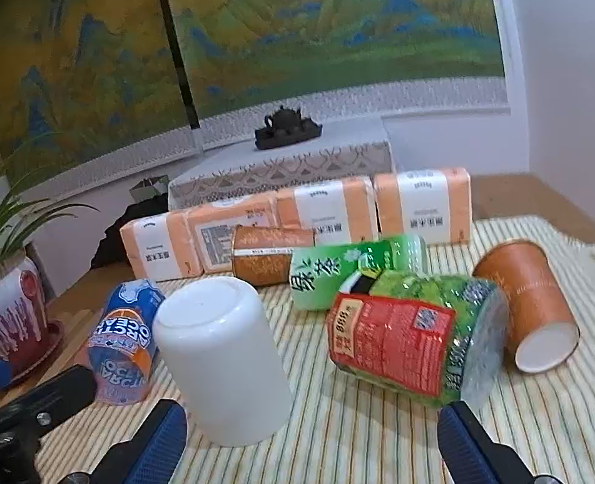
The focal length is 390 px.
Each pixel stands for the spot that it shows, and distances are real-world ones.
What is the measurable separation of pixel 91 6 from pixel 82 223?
4.330ft

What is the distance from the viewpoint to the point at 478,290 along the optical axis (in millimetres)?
197

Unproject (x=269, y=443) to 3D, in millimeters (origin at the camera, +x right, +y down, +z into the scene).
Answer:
(-20, 134, 232)

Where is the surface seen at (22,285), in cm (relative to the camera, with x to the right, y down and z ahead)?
(-34.3, 3.9, 39.1)

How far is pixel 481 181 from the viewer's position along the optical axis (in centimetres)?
162.5

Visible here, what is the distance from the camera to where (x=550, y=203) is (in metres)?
1.279

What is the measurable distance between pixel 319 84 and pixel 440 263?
58.57 inches

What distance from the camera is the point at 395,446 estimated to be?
8.26 inches

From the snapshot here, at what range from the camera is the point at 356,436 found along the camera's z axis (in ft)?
0.735

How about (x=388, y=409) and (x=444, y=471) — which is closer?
(x=444, y=471)

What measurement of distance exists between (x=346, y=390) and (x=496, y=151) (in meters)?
1.771

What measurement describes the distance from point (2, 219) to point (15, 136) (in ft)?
7.458

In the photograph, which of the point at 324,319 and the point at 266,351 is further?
the point at 324,319

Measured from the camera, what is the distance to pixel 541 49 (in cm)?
122.9

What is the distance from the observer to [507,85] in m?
1.522

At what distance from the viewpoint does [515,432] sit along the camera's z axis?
0.192 meters

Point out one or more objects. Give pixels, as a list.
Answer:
- green tea bottle [350,265]

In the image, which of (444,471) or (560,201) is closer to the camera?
(444,471)
